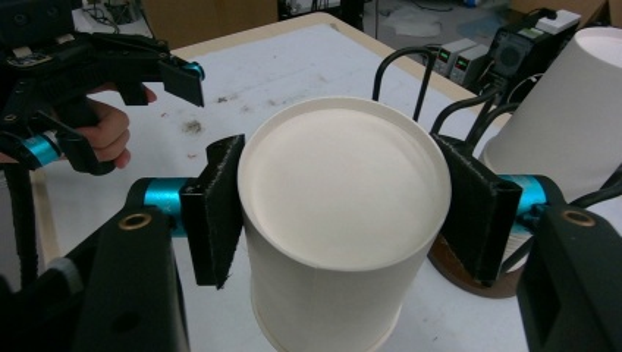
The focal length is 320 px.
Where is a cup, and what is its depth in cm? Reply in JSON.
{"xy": [344, 187], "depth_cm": 8.5}
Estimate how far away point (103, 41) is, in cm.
22.9
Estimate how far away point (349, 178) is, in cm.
8.7
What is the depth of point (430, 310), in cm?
26.0
